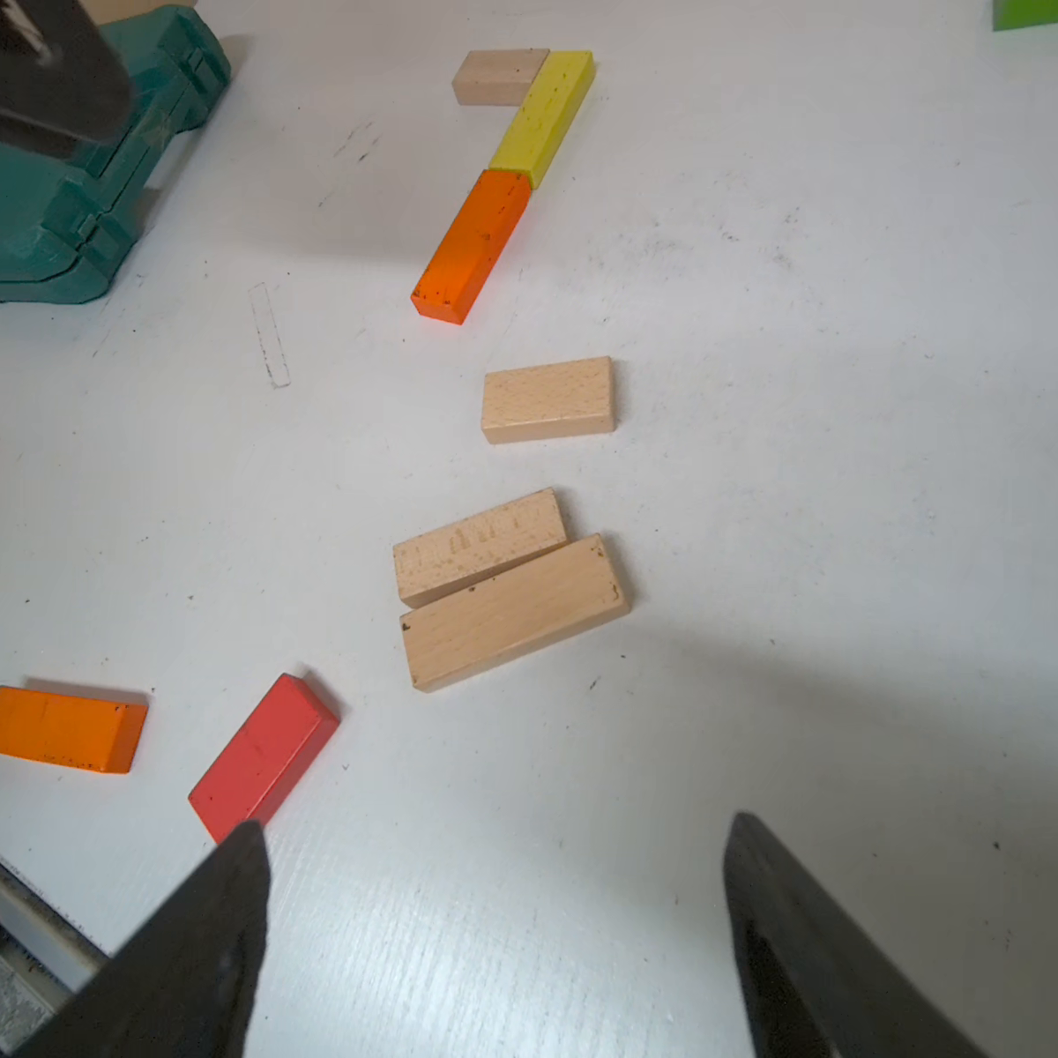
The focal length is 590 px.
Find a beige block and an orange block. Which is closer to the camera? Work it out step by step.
Beige block: at (558, 398), depth ~ 27.1 cm
Orange block: at (494, 207), depth ~ 33.6 cm
Depths: 27.1 < 33.6
Closer to the camera: beige block
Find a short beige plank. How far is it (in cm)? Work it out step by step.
Position in the image: (558, 592)
Edge pixels: (407, 657), (614, 572)
Span in the image = sqrt((614 - 407)**2 + (657 - 572)**2) = 224 px
True span ~ 8.9 cm
Depth = focal length * true span / span in the image = 590 * 8.9 / 224 = 23.4 cm
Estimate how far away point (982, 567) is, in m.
0.205
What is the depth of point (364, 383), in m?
0.333
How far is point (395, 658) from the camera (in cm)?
26.1
